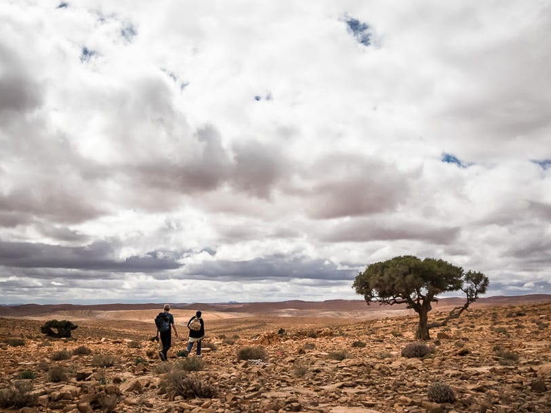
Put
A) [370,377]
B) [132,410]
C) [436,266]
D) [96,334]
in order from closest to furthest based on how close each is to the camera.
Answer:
1. [132,410]
2. [370,377]
3. [436,266]
4. [96,334]

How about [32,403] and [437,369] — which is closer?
[32,403]

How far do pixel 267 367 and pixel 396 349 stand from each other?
9.44 meters

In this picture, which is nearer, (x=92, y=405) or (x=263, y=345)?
(x=92, y=405)

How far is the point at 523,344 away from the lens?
67.4 feet

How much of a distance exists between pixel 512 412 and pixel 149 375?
11.1 m

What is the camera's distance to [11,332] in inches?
1586

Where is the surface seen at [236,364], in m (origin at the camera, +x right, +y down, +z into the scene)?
(-1.60, 6.55, 16.42)

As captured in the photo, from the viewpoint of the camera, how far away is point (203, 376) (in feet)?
42.2

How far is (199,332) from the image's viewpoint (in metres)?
18.5

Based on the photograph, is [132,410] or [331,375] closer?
[132,410]

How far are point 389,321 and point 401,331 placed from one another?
65.5 ft

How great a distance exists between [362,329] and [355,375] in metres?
31.9

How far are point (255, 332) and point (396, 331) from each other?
23.2m

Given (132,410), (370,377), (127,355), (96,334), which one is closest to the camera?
(132,410)

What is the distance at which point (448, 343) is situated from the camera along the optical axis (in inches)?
875

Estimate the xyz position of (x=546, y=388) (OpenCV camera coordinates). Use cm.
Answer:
(695, 469, 1004)

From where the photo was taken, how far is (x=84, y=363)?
17.5 m

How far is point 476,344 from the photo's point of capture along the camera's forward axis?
70.9 ft

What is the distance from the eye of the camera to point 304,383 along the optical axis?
12227 millimetres

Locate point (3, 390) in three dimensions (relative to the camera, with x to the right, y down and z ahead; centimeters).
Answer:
(-664, 452, 987)

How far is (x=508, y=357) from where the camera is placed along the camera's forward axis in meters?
14.5

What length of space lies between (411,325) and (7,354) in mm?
35186
